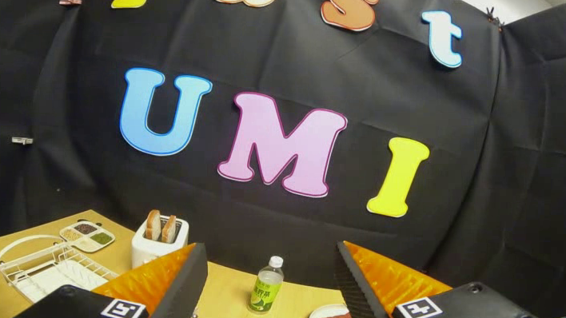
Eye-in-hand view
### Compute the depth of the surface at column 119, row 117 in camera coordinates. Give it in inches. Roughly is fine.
30 inches

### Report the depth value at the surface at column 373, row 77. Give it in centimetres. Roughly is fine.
76 centimetres

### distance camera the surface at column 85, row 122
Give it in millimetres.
772 millimetres

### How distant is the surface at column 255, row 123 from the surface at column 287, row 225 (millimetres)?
381 millimetres

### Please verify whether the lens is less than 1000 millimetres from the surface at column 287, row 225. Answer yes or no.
Yes

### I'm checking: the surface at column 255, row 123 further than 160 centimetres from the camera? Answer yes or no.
No

